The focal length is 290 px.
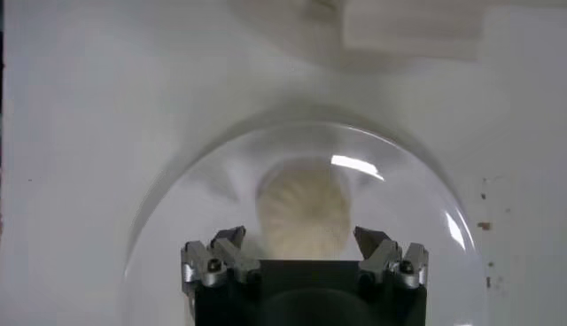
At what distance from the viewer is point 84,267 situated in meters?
0.249

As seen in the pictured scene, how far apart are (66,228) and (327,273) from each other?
0.230m

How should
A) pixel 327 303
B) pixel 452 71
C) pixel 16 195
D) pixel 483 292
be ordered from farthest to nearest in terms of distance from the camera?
pixel 452 71 → pixel 483 292 → pixel 16 195 → pixel 327 303

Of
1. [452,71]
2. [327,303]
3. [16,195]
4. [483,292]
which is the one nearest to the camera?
[327,303]

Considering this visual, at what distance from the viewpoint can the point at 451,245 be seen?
0.275 m

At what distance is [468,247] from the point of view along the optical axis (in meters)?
0.274

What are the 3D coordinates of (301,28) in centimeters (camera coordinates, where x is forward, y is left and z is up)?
(28.5, -1.4, 13.4)

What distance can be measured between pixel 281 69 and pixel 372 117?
0.329 feet

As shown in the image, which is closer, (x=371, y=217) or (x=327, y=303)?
(x=327, y=303)

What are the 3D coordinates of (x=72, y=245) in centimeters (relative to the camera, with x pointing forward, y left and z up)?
(24.9, 18.3, -6.8)

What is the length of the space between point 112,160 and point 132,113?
0.045m

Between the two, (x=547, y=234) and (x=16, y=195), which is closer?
(x=16, y=195)

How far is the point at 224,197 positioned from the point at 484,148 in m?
0.267

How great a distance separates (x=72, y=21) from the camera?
258mm

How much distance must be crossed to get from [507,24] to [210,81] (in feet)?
1.049

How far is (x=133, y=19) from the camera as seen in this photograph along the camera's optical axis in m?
0.265

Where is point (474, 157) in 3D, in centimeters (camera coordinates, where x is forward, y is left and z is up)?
(30.0, -19.3, 0.9)

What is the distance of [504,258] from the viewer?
29.8 cm

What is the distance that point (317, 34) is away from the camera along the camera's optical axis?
0.286m

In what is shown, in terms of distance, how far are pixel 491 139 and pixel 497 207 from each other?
7.1cm

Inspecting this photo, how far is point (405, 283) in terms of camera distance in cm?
14.7

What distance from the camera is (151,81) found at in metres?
0.264

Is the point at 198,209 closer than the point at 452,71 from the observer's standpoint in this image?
Yes
